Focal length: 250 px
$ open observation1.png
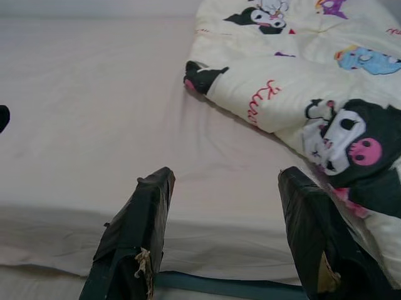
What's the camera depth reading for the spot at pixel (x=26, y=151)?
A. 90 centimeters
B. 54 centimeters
B

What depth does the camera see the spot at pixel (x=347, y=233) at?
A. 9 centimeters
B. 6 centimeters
B

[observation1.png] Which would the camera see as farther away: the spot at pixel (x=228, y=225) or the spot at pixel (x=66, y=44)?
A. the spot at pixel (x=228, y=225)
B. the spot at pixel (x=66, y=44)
B

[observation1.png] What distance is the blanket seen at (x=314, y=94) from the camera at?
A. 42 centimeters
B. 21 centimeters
A

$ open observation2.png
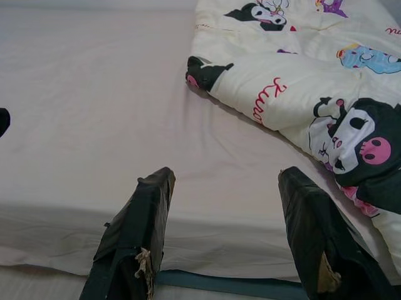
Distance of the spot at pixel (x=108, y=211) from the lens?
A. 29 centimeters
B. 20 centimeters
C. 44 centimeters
C

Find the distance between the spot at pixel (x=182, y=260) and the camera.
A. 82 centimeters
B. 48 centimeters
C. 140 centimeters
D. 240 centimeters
B

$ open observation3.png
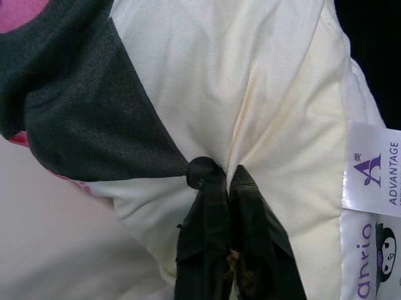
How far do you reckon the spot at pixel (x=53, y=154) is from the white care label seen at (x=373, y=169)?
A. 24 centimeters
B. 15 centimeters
B

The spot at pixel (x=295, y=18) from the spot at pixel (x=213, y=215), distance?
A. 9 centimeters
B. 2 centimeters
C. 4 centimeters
A

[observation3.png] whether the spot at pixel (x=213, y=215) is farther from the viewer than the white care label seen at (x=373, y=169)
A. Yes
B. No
B

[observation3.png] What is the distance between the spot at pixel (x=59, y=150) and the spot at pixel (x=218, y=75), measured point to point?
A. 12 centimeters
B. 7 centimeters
B

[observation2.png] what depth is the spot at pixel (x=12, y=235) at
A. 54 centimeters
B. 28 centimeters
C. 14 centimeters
A

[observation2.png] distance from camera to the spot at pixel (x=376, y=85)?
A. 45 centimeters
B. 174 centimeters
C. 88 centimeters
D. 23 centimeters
A

